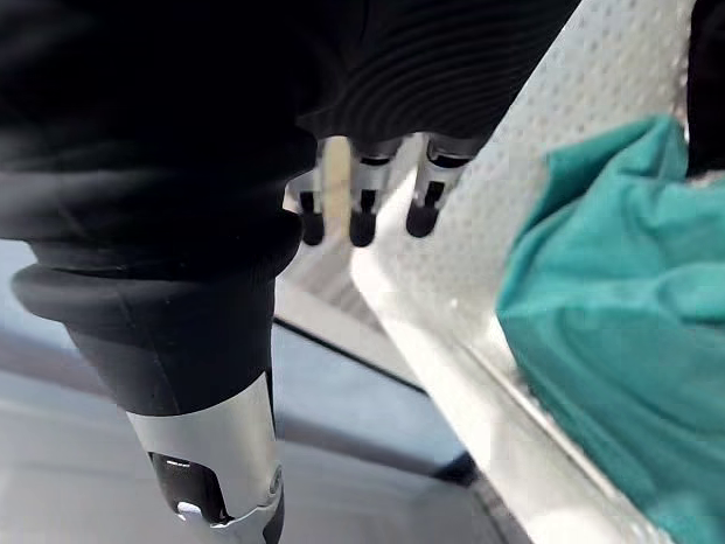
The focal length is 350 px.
Query: Can you tell me which is farther away, the spot at pixel column 321, row 114 or the spot at pixel column 125, row 255?
Result: The spot at pixel column 321, row 114
Query: What's the distance from my viewpoint to the spot at pixel column 244, row 511?
Result: 2.9 inches
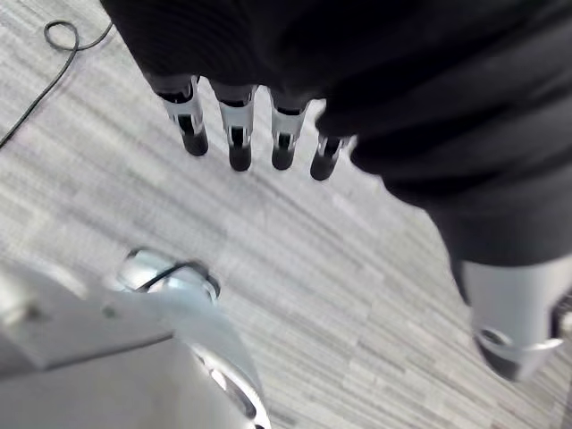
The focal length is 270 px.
Query: Can you tell me which is farther away, the grey striped floor at column 296, row 268 or the spot at pixel column 415, row 325?
Result: The spot at pixel column 415, row 325
Query: What's the distance from my viewpoint to the spot at pixel column 444, row 354?
Result: 32.2 inches
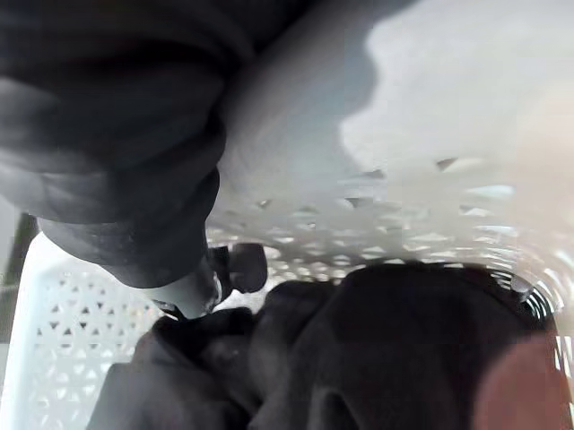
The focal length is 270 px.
Query: What's the distance from my viewpoint to the black cloth at column 376, row 357?
Result: 3.9 inches
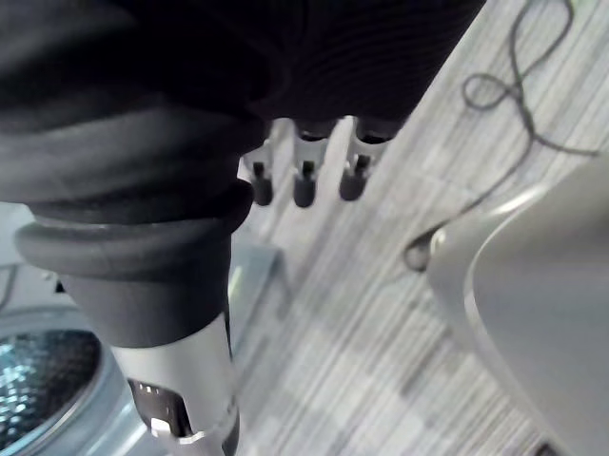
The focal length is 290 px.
Query: What's the distance from my viewpoint to the spot at pixel column 584, row 93?
Result: 18.3 inches
